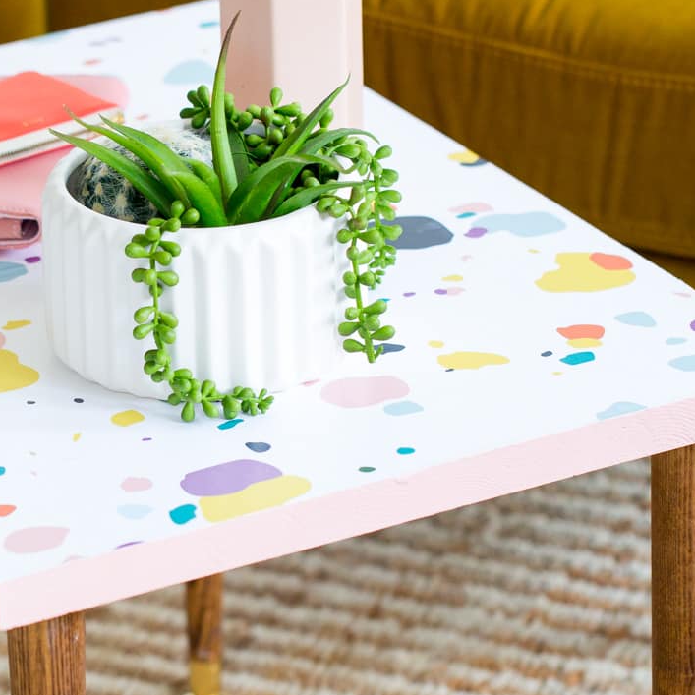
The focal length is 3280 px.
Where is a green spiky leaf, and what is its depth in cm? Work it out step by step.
Location: (221, 119)
Edge pixels: (223, 203), (237, 11)
Span in the image = √((237 − 223)² + (203 − 11)²) = 193 px
Real span ≈ 9.9 cm
Depth = focal length × real span / span in the image = 3280 × 9.9 / 193 = 168.2 cm
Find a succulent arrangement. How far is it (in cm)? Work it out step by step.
Location: (241, 197)
Edge pixels: (127, 254), (389, 165)
Span in the image = √((389 − 127)² + (254 − 165)²) = 277 px
Real span ≈ 14.2 cm
Depth = focal length × real span / span in the image = 3280 × 14.2 / 277 = 168.1 cm
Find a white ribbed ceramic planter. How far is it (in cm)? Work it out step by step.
Location: (212, 298)
Edge pixels: (42, 276), (339, 316)
Span in the image = √((339 − 42)² + (316 − 276)²) = 300 px
Real span ≈ 15.4 cm
Depth = focal length × real span / span in the image = 3280 × 15.4 / 300 = 168.4 cm
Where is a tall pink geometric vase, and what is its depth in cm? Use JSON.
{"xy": [294, 0], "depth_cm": 182.3}
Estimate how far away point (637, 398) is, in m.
1.68
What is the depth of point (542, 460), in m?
1.66
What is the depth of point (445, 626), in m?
2.35
